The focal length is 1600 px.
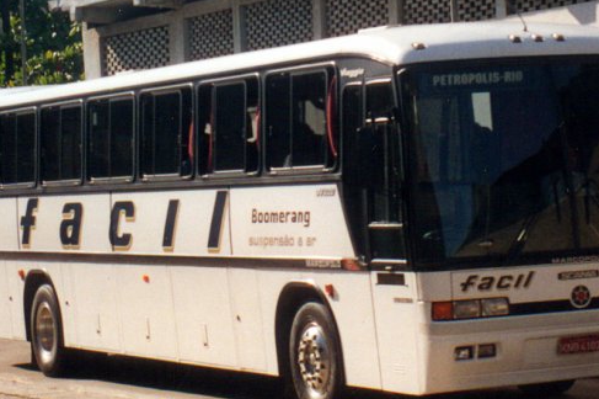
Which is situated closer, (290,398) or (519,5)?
(290,398)

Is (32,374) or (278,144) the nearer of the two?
(278,144)

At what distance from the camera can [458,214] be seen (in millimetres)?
10699

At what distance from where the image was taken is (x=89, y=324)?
1634 cm

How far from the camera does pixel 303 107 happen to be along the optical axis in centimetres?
1230

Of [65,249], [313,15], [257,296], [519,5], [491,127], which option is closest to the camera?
[491,127]

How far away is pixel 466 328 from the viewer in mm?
10568

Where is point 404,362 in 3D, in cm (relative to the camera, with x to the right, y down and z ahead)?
(71, 111, 1083)

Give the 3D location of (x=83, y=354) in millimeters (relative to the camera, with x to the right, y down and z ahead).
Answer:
(-2420, 1726, 17885)

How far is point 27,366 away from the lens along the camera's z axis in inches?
725

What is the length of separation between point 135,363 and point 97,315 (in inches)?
92.2

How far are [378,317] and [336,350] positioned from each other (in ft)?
2.34

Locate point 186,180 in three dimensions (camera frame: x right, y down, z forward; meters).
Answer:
(-0.99, -0.17, 14.02)

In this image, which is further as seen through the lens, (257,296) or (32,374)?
(32,374)

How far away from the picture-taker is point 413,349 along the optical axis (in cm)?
1067

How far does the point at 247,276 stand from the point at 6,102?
6058 millimetres

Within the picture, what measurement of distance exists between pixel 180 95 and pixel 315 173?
8.76 ft

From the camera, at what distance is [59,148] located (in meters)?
16.7

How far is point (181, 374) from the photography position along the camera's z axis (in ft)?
54.8

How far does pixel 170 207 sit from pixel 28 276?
3.73m

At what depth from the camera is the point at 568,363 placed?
10863mm

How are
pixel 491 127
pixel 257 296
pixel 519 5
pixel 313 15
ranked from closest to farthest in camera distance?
pixel 491 127, pixel 257 296, pixel 519 5, pixel 313 15

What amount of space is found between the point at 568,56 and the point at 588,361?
2186 mm
